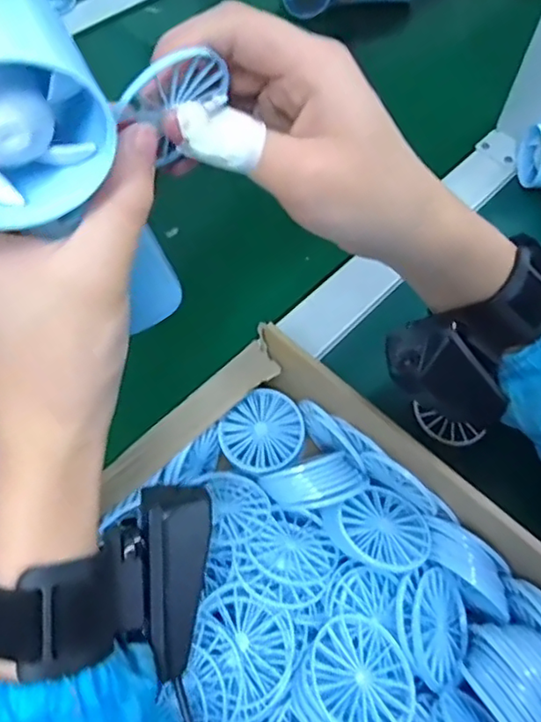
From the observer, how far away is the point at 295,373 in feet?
1.14

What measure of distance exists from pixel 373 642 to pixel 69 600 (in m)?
0.15

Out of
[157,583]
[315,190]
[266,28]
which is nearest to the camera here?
[266,28]

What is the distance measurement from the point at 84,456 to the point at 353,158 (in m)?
0.14

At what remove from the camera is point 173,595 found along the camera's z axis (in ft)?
0.81

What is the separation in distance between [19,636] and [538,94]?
0.52m

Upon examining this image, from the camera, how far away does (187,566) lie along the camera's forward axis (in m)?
0.25

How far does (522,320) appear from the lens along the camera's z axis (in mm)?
261

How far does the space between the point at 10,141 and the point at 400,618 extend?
265 millimetres

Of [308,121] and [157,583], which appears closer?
[308,121]

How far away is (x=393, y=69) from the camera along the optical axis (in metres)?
0.69

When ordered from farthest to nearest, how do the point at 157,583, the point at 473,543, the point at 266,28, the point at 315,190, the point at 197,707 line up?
the point at 473,543 → the point at 197,707 → the point at 157,583 → the point at 315,190 → the point at 266,28

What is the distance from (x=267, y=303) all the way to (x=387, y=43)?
50.6 cm

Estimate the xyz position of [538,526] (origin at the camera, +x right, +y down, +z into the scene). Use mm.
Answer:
(174, 105, 386)

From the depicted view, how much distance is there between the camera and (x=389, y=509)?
0.33 metres

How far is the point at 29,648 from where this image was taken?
202 mm

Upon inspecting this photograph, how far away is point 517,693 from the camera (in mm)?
293

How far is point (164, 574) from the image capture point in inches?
9.50

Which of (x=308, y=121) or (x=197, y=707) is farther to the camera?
(x=197, y=707)

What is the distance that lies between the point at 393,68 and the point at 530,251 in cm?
53.8

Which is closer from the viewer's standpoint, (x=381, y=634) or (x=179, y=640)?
(x=179, y=640)

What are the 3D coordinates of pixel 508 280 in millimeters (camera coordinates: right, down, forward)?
(107, -36, 255)

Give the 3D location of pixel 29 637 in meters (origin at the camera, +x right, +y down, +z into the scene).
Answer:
(-0.077, 0.087, 0.201)
